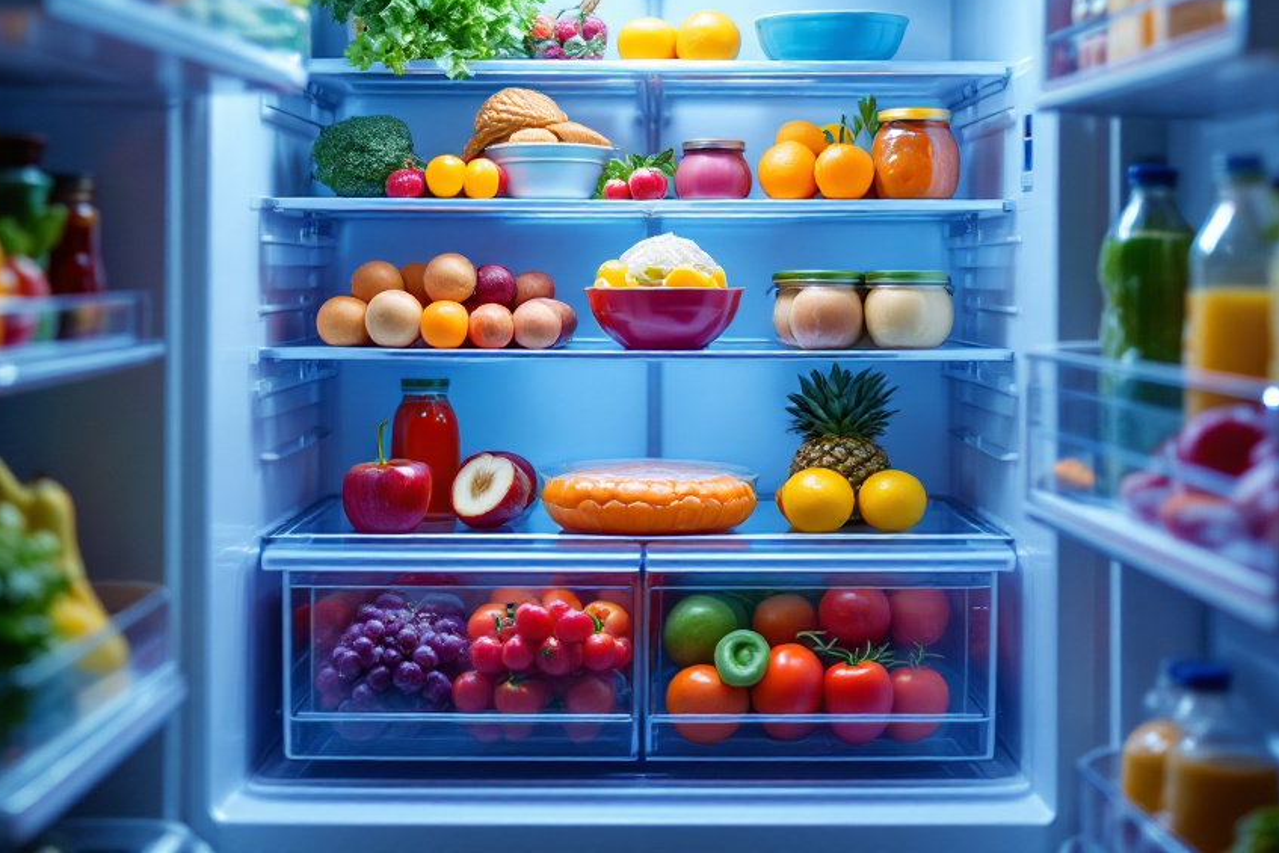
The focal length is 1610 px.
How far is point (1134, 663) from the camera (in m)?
1.392
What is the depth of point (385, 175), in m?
1.707
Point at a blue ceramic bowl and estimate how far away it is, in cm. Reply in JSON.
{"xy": [831, 35], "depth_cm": 170.3}
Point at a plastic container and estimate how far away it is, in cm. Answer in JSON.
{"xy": [648, 495], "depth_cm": 162.6}
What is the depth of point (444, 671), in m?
1.586
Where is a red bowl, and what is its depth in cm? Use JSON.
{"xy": [665, 316], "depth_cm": 166.0}
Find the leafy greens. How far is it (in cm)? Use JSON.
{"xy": [428, 0], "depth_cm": 165.1}
